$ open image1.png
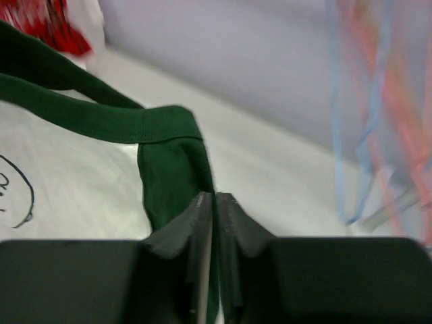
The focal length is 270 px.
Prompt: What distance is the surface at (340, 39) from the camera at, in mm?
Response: approximately 474 millimetres

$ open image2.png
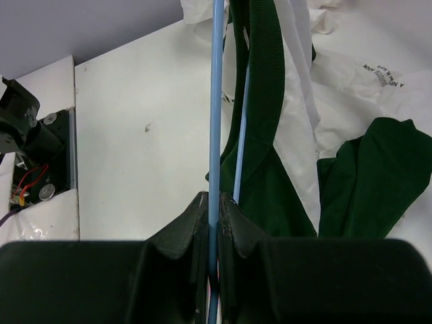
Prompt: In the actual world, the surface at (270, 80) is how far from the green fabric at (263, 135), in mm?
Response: approximately 39 millimetres

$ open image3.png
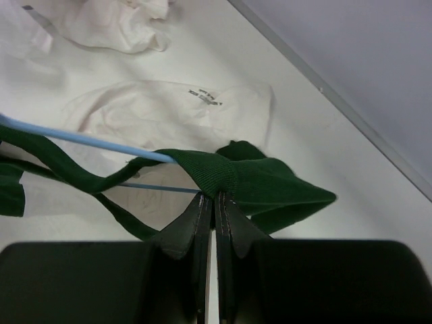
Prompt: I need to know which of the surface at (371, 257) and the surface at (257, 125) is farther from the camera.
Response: the surface at (257, 125)

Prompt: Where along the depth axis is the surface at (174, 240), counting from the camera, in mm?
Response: approximately 78 millimetres

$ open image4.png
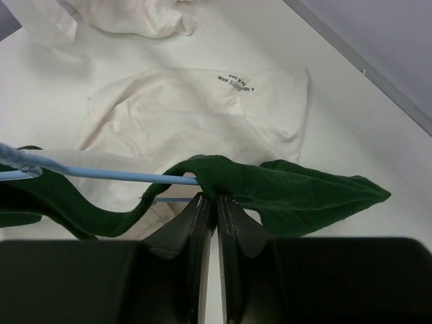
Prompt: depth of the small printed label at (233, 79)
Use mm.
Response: approximately 456 millimetres

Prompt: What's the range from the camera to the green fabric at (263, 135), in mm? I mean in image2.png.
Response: approximately 189 millimetres

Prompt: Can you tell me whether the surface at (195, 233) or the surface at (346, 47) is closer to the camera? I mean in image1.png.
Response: the surface at (195, 233)

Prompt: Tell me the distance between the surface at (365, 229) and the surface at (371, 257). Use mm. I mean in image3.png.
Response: approximately 511 millimetres

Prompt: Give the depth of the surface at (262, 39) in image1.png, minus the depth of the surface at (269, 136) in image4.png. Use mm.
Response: 122 millimetres

